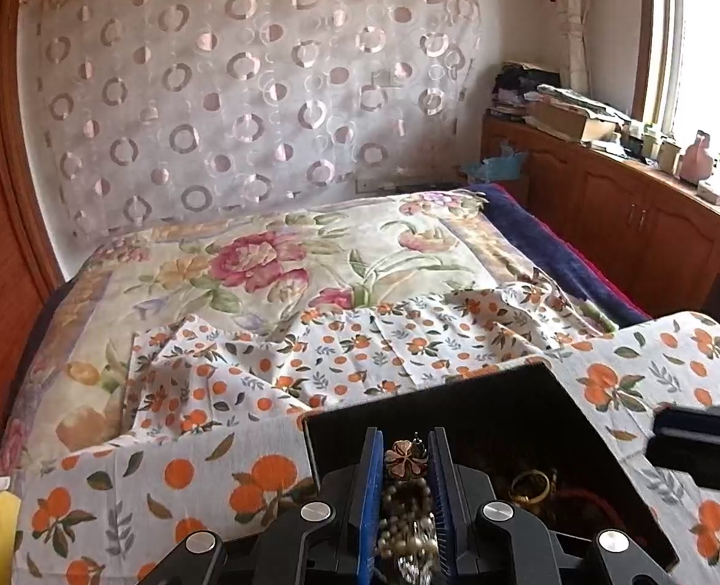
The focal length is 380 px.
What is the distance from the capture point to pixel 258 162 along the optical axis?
178.1 centimetres

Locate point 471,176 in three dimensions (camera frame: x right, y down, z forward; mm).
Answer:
(520, -576, 1713)

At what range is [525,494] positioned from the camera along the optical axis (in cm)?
14.6

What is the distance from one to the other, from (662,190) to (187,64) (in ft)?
6.672

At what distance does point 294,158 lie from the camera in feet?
5.984

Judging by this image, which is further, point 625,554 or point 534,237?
point 534,237

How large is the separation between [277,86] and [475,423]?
1.842 metres

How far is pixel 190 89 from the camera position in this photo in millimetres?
1474

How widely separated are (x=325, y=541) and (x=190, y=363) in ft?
1.756

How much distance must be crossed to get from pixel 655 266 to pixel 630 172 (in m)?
0.373

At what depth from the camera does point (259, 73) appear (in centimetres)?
154.0

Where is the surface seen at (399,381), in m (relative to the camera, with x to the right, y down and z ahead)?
(0.062, 0.142, 0.585)

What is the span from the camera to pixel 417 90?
1.761 meters

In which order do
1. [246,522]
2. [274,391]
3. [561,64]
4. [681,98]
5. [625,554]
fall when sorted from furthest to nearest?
[561,64] > [681,98] > [274,391] > [246,522] > [625,554]

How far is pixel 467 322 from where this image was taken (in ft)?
2.323

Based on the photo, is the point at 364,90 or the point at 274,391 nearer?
the point at 274,391

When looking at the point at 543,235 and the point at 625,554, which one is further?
the point at 543,235

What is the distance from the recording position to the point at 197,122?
1.574 metres

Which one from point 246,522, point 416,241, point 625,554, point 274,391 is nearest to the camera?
point 625,554

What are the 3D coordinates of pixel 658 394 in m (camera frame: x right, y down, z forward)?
(0.228, 0.071, 0.215)

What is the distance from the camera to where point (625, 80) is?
131.8cm

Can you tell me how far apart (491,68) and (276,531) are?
2.285 meters

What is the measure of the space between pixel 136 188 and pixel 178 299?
119.2 centimetres
